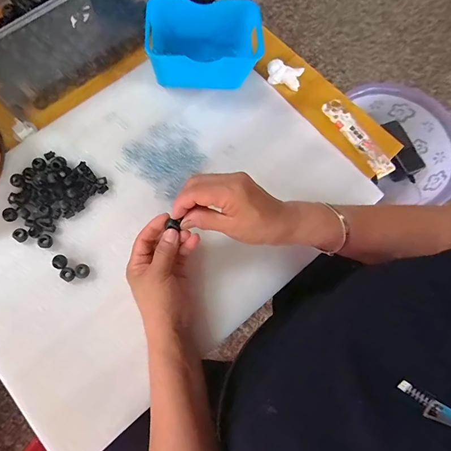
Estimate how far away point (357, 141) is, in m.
0.47
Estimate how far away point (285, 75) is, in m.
0.49
